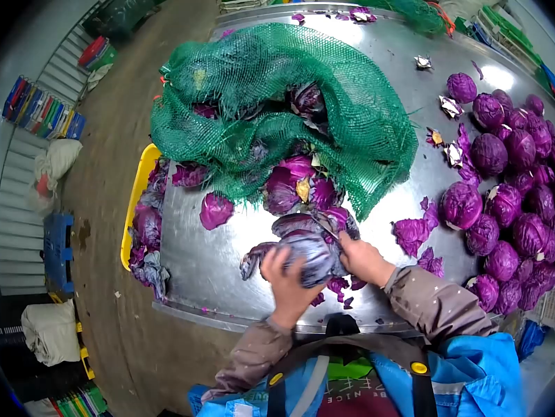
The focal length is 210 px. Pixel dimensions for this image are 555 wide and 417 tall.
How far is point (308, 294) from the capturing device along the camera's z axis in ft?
1.161

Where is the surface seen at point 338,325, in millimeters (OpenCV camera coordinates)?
(119, 229, 360)

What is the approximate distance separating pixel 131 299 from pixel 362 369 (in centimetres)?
188.2

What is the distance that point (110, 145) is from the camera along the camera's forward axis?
155.6 centimetres

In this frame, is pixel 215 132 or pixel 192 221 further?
pixel 192 221

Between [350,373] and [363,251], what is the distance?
22.1 centimetres

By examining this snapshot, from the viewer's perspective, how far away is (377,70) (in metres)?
0.294

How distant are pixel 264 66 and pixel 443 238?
0.556 m

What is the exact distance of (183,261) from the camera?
0.496 meters

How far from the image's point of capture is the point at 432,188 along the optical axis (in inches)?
16.17

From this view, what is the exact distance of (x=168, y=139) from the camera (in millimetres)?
367

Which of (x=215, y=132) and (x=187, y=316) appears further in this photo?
(x=187, y=316)

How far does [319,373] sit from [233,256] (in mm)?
338

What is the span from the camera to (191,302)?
47.3 cm

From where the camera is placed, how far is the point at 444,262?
378 mm

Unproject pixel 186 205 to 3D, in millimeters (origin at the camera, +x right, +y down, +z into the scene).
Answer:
(-234, -9, 513)

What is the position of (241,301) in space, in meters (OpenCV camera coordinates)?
(-0.084, 0.214, 0.456)

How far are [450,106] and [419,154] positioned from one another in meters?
0.213

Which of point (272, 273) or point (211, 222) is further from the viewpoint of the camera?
point (211, 222)

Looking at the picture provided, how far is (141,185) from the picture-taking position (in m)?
0.837

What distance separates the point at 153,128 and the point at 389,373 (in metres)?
0.584
